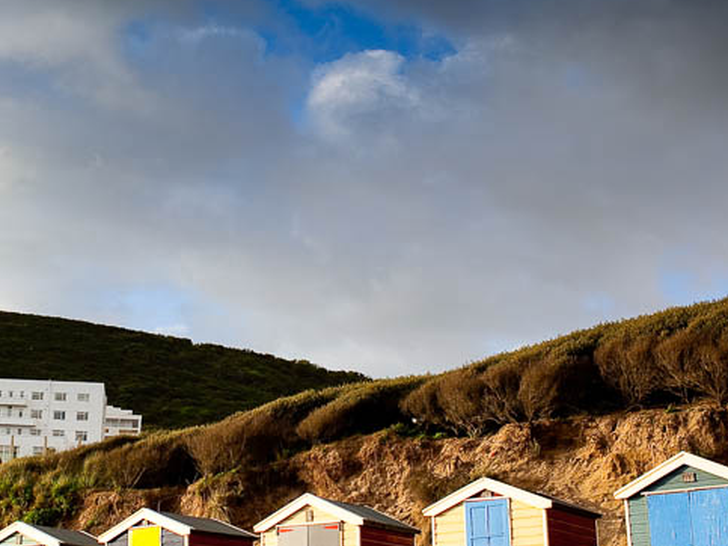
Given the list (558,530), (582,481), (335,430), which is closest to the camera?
(558,530)

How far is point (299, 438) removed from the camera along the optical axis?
35672mm

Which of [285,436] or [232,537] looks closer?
[232,537]

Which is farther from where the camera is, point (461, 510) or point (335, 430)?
point (335, 430)

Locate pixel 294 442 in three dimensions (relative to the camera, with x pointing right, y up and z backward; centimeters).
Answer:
(-189, -457, -3566)

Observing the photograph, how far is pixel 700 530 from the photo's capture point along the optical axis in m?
20.5

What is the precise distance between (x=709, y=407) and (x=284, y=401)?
12756 mm

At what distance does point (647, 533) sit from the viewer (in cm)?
2094

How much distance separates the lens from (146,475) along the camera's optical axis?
36.4 meters

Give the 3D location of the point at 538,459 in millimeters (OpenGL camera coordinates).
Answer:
(3889, -4187, -30529)

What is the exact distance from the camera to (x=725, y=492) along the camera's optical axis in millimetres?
20418

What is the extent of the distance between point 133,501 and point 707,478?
1871 cm

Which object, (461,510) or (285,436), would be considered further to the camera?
(285,436)

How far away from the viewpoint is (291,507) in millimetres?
23242

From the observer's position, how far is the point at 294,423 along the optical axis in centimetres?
3639

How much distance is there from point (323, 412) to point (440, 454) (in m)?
4.42

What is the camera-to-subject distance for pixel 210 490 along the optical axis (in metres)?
34.3

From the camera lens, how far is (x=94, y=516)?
35.1m

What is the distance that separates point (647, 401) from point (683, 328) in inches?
74.4

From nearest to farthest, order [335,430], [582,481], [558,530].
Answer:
[558,530], [582,481], [335,430]

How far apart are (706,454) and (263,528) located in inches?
391

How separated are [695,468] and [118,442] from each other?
2335 centimetres

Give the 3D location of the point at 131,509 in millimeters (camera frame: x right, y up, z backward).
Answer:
(-6188, -6298, -34858)
